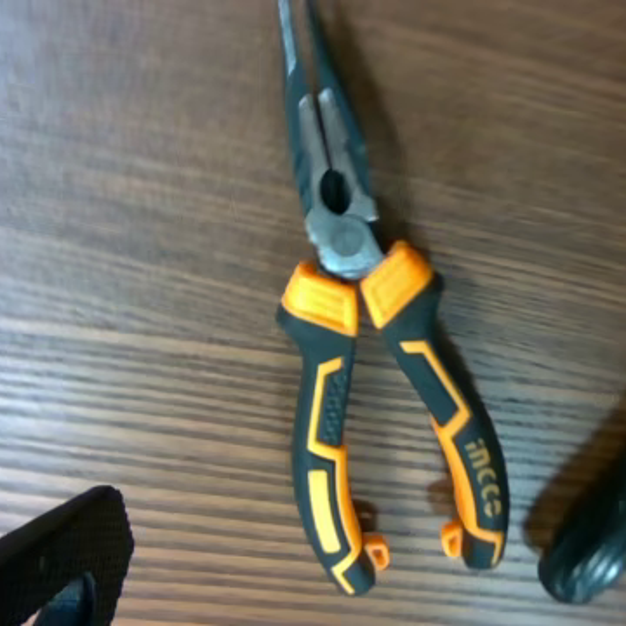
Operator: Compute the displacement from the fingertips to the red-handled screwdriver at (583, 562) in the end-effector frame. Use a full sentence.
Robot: Expressed in the hand's own frame, the displacement to the red-handled screwdriver at (583, 562) is 5.8 cm to the right, 6.8 cm down and 5.1 cm forward.
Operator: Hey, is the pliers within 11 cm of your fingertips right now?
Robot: Yes
